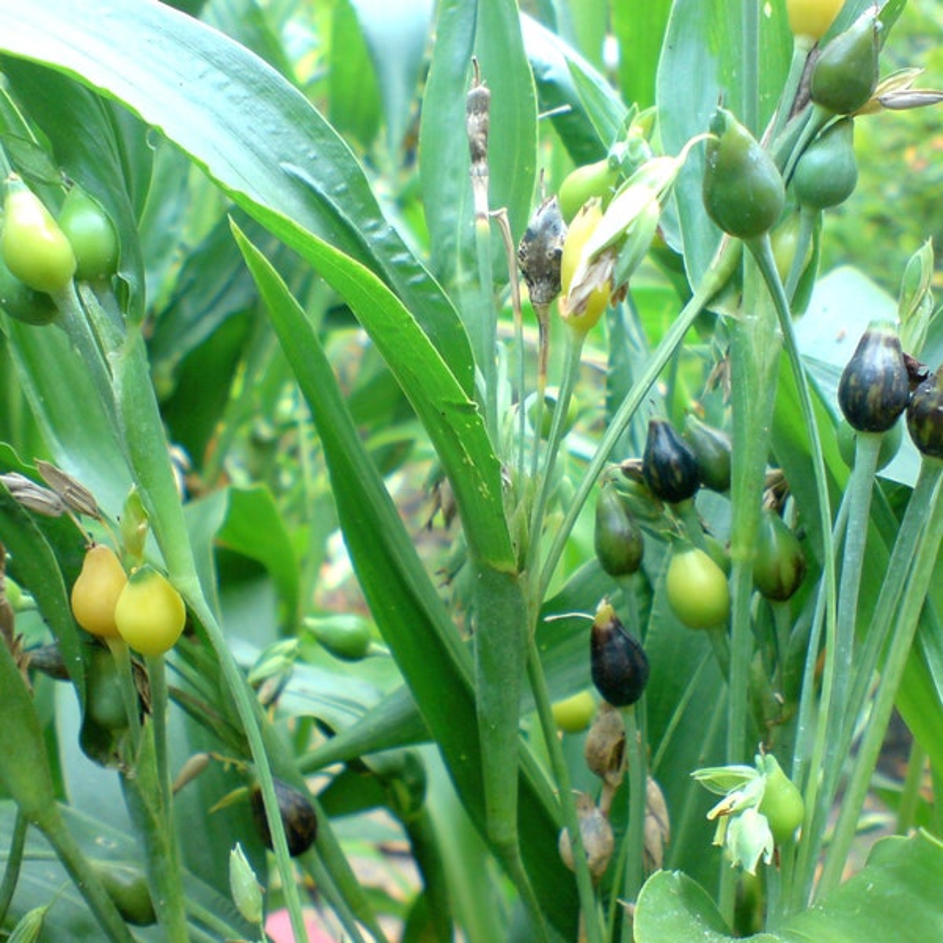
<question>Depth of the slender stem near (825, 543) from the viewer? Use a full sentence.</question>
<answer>Along the camera's viewing axis, the slender stem near (825, 543) is 172 mm out.</answer>
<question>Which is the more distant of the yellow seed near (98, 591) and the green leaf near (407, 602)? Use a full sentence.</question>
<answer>Between the yellow seed near (98, 591) and the green leaf near (407, 602), the object deeper in the scene is the green leaf.</answer>
